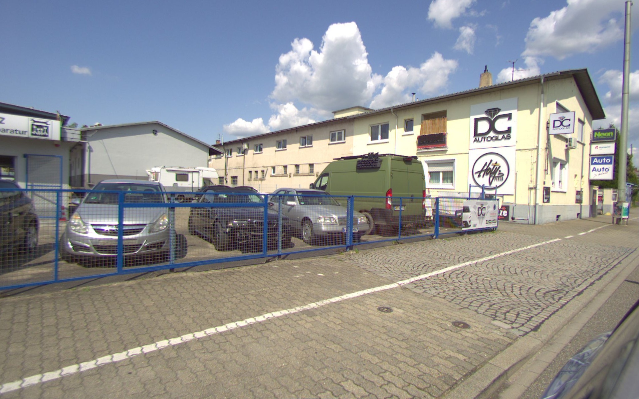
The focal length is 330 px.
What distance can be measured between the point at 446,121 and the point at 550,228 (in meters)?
8.40

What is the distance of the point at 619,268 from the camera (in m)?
7.02

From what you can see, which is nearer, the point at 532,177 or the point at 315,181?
the point at 315,181

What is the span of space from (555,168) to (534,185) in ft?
5.96

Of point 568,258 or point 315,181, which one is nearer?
point 568,258

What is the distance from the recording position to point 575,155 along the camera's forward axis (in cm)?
2030

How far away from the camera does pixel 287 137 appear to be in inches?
1325

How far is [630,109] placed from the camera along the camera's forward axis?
1847 cm

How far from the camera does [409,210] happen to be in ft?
30.6

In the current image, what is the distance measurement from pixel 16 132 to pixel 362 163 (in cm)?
1091

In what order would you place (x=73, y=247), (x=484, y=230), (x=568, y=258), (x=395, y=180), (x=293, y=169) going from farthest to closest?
(x=293, y=169) → (x=484, y=230) → (x=395, y=180) → (x=568, y=258) → (x=73, y=247)

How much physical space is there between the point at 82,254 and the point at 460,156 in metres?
19.6

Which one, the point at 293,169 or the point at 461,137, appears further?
the point at 293,169

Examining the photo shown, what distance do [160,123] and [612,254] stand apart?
108ft

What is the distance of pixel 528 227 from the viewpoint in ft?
47.7

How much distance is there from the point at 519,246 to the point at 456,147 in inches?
475

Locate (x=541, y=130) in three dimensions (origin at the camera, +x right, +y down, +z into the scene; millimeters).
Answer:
(11495, -3194, 16780)

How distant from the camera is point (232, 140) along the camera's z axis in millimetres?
41714

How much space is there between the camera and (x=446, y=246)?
8.74 m

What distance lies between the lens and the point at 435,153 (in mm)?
21182

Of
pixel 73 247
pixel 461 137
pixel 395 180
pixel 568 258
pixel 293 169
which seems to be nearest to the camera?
pixel 73 247

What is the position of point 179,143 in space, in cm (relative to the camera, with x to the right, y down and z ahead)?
(-1358, -503, 3301)

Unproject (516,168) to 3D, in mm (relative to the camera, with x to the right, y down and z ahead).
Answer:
(10724, -1415, 17640)
